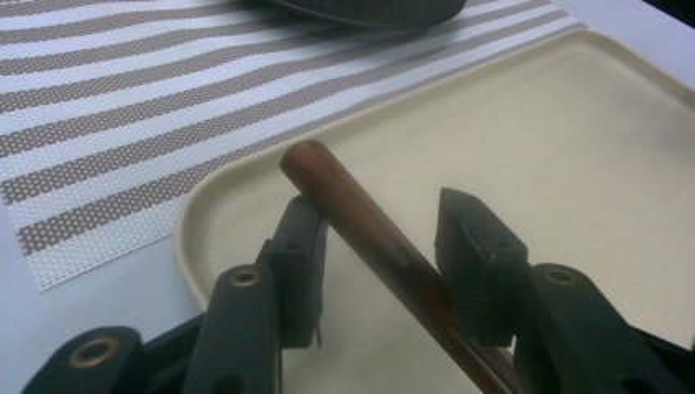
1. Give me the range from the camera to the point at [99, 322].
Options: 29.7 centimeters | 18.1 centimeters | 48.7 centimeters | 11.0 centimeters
11.0 centimeters
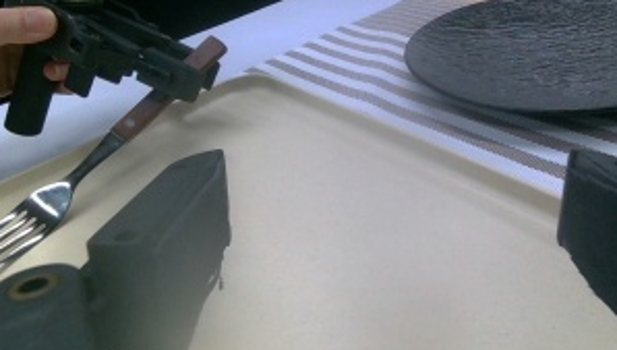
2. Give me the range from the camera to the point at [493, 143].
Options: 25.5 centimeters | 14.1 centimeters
25.5 centimeters
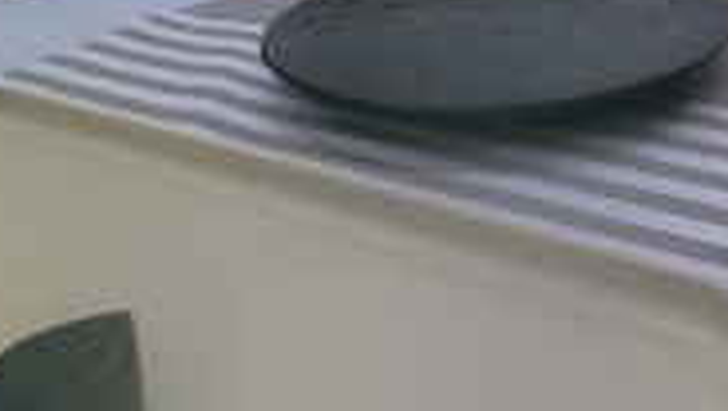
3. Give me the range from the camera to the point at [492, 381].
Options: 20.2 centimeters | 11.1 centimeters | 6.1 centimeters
20.2 centimeters
